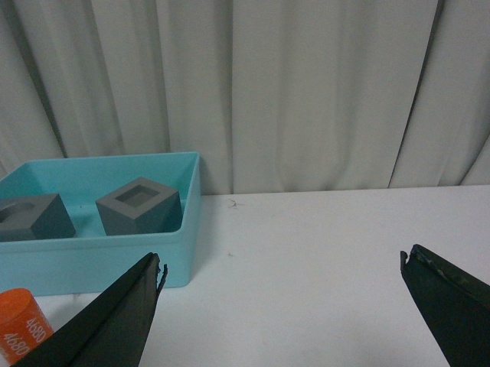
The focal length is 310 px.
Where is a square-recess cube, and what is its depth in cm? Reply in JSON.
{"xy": [142, 206], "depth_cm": 44.5}
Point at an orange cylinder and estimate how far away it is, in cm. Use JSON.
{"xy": [24, 326], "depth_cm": 30.5}
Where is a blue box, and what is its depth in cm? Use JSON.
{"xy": [84, 263], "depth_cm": 38.2}
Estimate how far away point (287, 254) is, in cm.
47.7
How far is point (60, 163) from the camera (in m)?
0.555
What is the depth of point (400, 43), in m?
0.460
